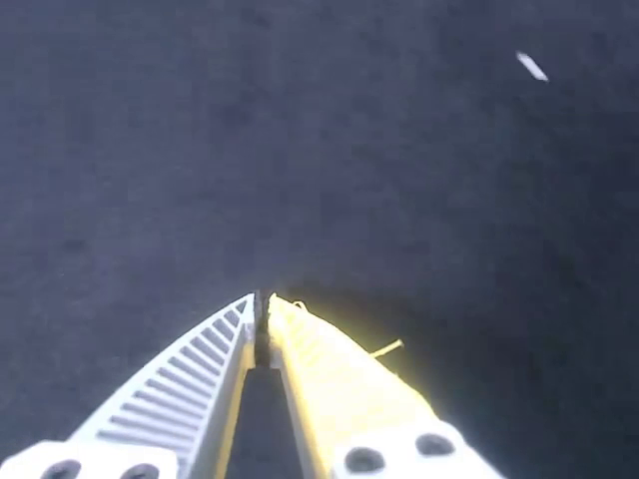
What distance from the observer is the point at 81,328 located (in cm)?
15.6

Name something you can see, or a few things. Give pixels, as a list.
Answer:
- small white fleck (530, 67)

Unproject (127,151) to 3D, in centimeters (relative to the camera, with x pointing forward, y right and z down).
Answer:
(15.3, -6.1, -2.8)

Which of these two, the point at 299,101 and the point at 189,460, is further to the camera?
the point at 299,101

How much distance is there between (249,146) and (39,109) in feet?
0.242

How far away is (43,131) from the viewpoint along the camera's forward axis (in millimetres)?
155

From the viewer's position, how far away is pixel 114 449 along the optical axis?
0.073 m

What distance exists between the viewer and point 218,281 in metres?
0.151

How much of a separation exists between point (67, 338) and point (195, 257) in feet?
0.174

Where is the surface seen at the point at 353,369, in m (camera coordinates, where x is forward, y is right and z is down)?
(0.096, 0.010, 0.029)

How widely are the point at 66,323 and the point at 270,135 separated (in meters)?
0.095

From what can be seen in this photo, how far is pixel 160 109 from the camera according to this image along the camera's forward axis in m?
0.152

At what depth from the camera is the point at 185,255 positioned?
0.152 metres

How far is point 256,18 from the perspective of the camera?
0.148 metres

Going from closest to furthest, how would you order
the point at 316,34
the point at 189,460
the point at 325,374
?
1. the point at 189,460
2. the point at 325,374
3. the point at 316,34

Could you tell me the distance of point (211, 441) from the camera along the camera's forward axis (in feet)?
0.277

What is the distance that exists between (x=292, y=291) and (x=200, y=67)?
8.0cm

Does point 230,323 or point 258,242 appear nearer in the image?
point 230,323
